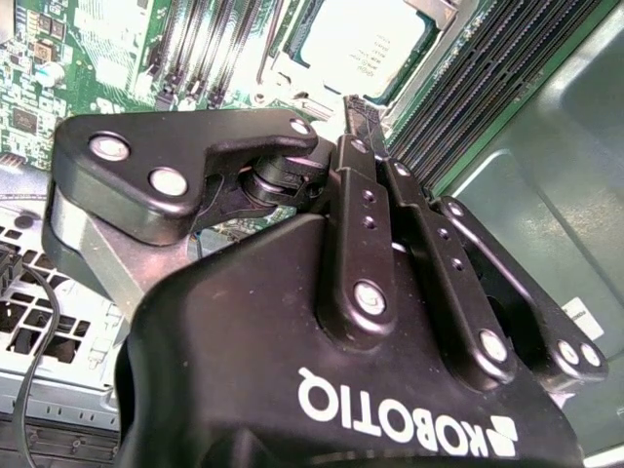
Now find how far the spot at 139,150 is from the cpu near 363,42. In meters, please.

0.126 m

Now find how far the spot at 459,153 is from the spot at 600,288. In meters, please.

0.100 m

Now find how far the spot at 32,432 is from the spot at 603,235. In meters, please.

0.331 m

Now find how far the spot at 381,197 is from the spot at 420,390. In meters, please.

0.046 m

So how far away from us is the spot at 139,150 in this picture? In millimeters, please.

71 mm

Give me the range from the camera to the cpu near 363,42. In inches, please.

6.5 in

